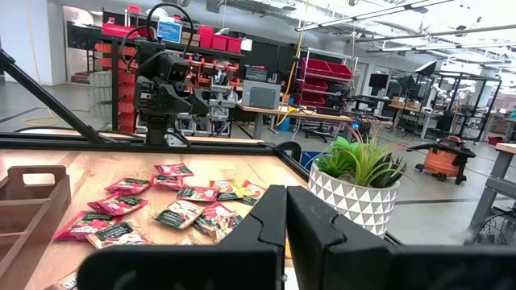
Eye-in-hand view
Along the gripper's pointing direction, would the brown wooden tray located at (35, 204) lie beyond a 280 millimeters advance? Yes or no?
No

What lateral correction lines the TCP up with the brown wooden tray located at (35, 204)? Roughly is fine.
296 millimeters left

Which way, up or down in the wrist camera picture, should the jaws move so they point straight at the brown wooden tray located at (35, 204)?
Down

